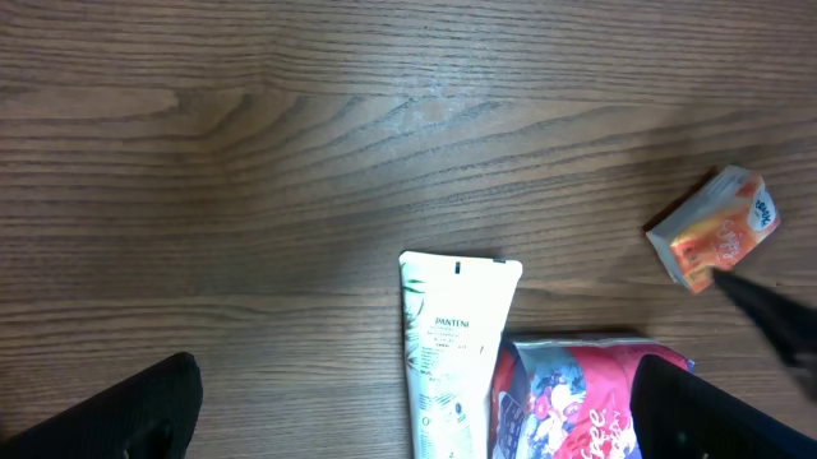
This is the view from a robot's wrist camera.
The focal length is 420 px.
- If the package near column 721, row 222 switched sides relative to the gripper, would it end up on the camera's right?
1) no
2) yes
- 1) no
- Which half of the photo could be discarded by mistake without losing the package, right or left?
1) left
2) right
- 1) left
